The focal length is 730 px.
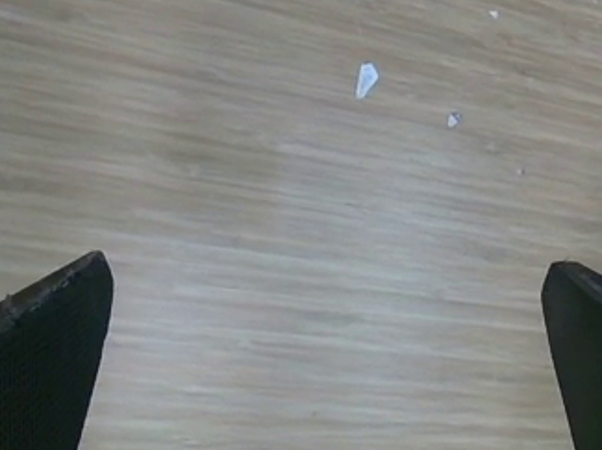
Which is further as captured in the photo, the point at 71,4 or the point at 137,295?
the point at 137,295

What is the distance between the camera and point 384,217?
334mm

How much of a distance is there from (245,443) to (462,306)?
120mm

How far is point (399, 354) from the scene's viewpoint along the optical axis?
1.142ft

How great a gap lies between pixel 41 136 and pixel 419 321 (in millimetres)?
187

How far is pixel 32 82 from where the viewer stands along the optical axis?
286 mm

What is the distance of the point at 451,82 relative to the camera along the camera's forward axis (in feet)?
1.088

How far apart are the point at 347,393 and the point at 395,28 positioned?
6.68 inches

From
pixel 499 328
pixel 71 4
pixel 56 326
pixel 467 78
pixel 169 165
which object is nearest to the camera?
pixel 56 326

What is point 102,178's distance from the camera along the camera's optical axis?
0.299 metres

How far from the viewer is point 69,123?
0.292 metres

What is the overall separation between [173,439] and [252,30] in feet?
0.591

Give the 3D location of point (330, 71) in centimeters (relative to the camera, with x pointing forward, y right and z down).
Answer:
(31.6, 1.3, -6.7)

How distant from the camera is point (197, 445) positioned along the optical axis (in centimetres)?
32.9

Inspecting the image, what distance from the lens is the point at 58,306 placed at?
4.88 inches

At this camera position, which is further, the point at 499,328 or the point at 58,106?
the point at 499,328

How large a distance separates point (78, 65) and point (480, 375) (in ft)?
0.774

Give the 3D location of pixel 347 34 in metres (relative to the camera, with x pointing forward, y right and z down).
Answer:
(0.315, 0.021, -0.084)

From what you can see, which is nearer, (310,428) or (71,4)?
(71,4)

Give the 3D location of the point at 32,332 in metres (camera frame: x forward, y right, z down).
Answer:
(0.114, -0.041, 0.016)

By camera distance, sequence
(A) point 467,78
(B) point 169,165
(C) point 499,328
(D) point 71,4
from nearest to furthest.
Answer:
(D) point 71,4 < (B) point 169,165 < (A) point 467,78 < (C) point 499,328

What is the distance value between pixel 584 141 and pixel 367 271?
13.0 centimetres

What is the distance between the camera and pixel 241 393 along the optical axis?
33.1cm
